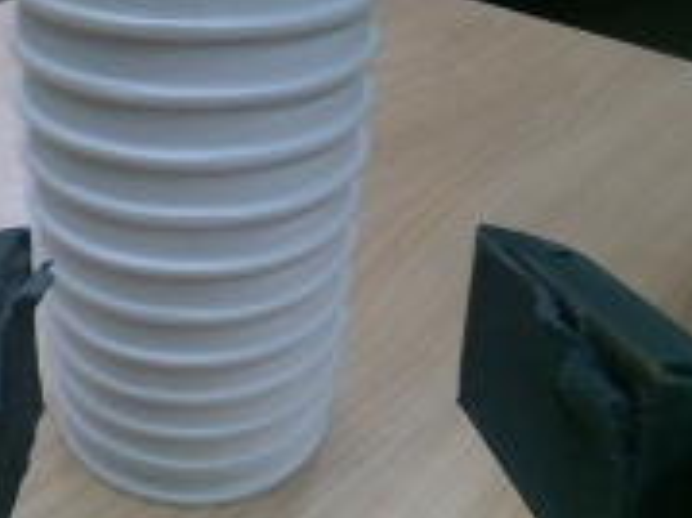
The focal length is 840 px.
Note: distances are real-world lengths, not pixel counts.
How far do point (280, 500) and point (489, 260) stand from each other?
0.161 m

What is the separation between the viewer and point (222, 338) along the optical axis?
0.668 feet

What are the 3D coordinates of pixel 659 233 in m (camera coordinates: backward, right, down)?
(-0.386, 0.127, -0.011)

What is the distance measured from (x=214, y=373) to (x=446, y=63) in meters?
0.349

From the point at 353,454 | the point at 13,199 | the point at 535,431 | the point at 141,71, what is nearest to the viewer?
the point at 535,431

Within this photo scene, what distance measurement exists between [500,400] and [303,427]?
14.9cm

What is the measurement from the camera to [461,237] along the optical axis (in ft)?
1.203

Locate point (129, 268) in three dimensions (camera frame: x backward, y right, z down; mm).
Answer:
(-187, -49, 2)

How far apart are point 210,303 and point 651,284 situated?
0.710 ft

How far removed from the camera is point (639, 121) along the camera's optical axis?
0.474m

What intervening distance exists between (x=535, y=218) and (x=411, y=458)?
15.4cm

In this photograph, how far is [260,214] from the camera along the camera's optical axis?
0.186 meters

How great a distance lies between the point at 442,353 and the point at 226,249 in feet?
0.440

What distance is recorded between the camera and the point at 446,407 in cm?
28.5

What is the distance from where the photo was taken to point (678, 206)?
406 millimetres

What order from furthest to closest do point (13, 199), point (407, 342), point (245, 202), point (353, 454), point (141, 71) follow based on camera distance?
point (13, 199) > point (407, 342) > point (353, 454) > point (245, 202) > point (141, 71)

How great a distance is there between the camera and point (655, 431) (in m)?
0.078

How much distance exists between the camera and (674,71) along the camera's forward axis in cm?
53.9

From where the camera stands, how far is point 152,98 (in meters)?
0.164

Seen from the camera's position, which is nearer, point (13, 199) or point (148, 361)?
point (148, 361)

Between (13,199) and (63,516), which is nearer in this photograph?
(63,516)

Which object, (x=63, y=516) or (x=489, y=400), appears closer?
(x=489, y=400)

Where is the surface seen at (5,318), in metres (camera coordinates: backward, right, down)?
(-0.082, -0.035, 0.006)
